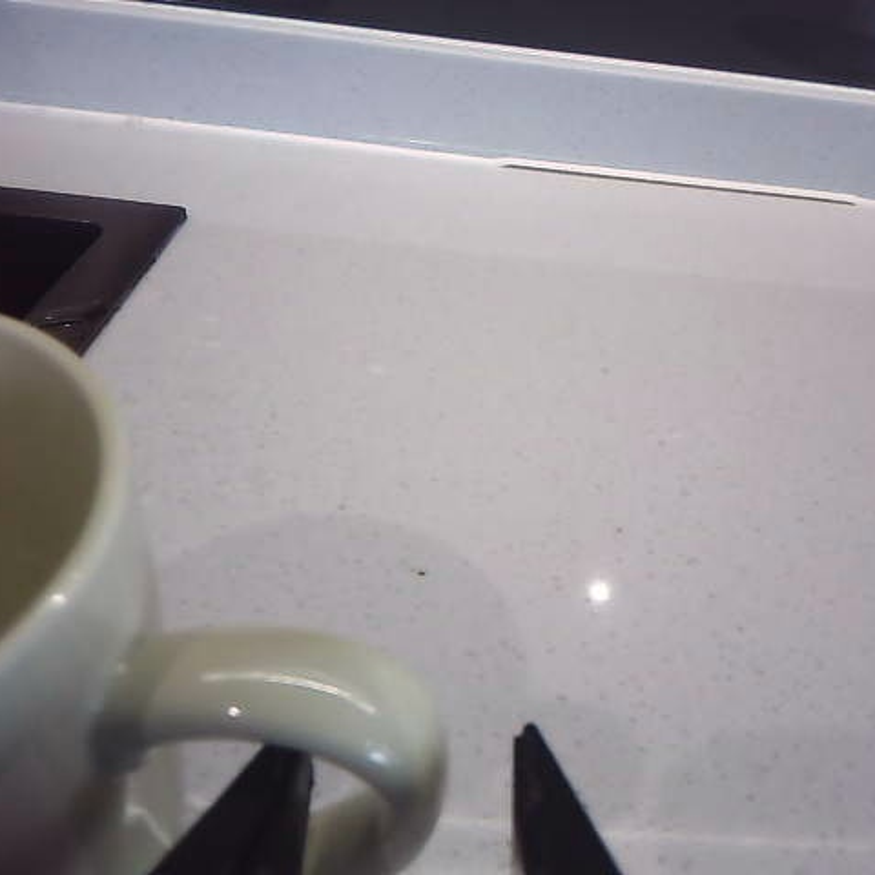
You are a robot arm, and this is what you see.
distance left right from fingers to the low white ledge at pixel (502, 113)? Use a full sentence.
=> Seen from the wrist camera, the low white ledge at pixel (502, 113) is offset from the fingertips by 5 mm right.
How much approach distance remains between the fingertips and the low white ledge at pixel (502, 113)? Use a full sentence.
=> The gripper's remaining advance to be level with the low white ledge at pixel (502, 113) is 389 mm.
